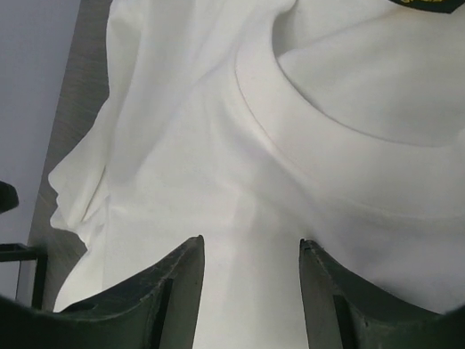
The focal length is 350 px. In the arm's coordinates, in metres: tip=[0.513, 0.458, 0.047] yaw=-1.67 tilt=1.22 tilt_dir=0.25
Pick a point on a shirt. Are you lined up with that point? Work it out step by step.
Shirt: pixel (238, 126)
Going straight down, the gripper lands at: (275, 249)
Offset right in the image ≈ -0.015 m
Offset up in the image ≈ 0.062 m
Image right, in the arm's axes = (cos(yaw), sin(yaw)) = (cos(-1.67), sin(-1.67)) = (-0.099, -0.995)
Image up, in the arm's axes = (-sin(yaw), cos(yaw)) = (0.995, -0.099)
Move = offset right · image right + offset up · image up = -0.015 · (-0.099, -0.995) + 0.062 · (0.995, -0.099) = (0.063, 0.009) m
Goal = tip + move = (0.513, 0.458) + (0.063, 0.009) = (0.576, 0.467) m
Length of the move = √(0.063² + 0.009²) = 0.064 m
Lined up (within 0.02 m)? 0.064 ≥ 0.02, so no
